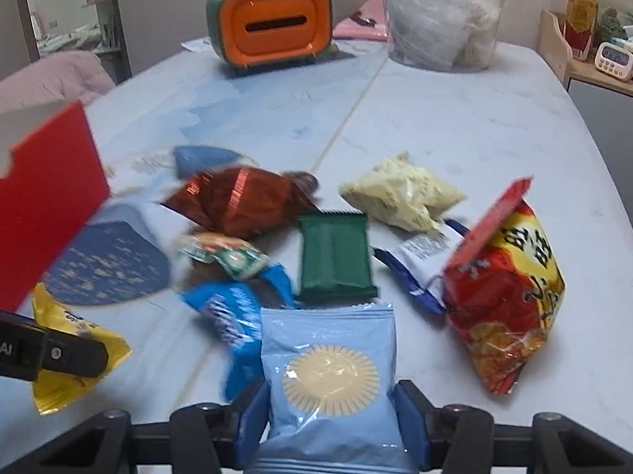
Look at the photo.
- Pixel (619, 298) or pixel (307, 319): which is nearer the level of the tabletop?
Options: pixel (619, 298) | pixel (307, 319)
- pixel (619, 298)
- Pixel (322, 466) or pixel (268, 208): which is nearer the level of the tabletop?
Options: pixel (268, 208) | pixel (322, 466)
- pixel (268, 208)
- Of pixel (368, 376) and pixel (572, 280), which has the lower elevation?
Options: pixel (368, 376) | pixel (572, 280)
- pixel (572, 280)
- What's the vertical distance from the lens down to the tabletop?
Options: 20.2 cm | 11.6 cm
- 20.2 cm
